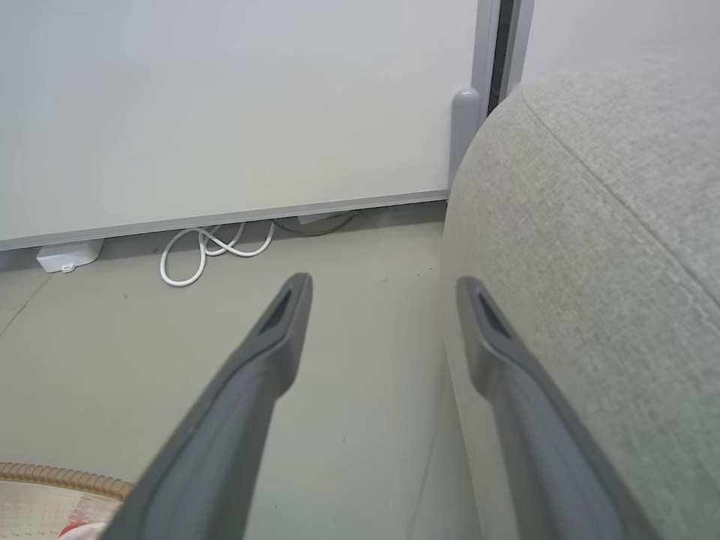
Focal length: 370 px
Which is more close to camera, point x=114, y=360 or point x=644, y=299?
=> Point x=644, y=299 is in front.
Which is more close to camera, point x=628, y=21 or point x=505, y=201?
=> Point x=505, y=201 is in front.
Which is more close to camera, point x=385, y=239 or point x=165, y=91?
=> Point x=165, y=91 is in front.
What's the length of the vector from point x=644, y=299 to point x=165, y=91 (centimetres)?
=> I'd say 57.5 cm.
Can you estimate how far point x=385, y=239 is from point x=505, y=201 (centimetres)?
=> They're about 46.8 cm apart.
